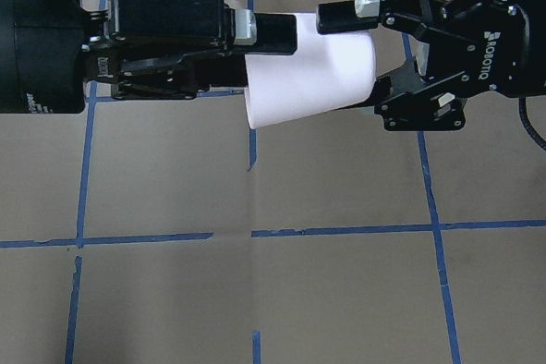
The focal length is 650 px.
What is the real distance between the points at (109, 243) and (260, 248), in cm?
21.1
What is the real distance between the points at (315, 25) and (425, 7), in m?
0.070
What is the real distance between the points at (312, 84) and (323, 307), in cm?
46.3
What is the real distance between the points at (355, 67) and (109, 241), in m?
0.557
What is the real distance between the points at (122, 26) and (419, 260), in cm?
62.8
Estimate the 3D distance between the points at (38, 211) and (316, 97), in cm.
60.0
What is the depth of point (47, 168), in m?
0.948
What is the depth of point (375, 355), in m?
0.804
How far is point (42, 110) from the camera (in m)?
0.376
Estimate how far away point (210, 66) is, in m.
0.423
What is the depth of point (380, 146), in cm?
93.2
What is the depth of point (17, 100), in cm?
36.0
